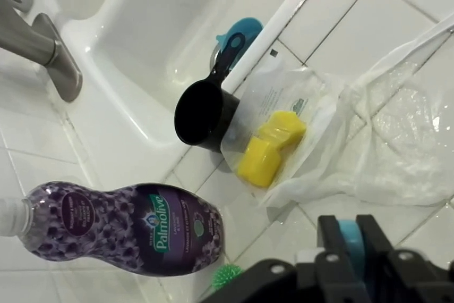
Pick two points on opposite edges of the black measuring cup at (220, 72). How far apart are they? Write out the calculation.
Real size ≈ 13.5 cm
Edge pixels: (191, 144), (236, 33)
Size in the image = sqrt((236 - 191)^2 + (144 - 33)^2) = 120 px
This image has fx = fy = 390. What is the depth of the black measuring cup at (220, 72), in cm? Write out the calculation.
Distance from the camera = focal length * real size / size in the image = 390 * 13.5 / 120 = 43.9 cm
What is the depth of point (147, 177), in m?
0.57
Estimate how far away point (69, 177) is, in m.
0.61
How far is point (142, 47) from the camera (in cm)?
78.6
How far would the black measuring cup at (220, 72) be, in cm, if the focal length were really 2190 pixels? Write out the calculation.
Distance from the camera = focal length * real size / size in the image = 2190 * 13.5 / 120 = 246.4 cm
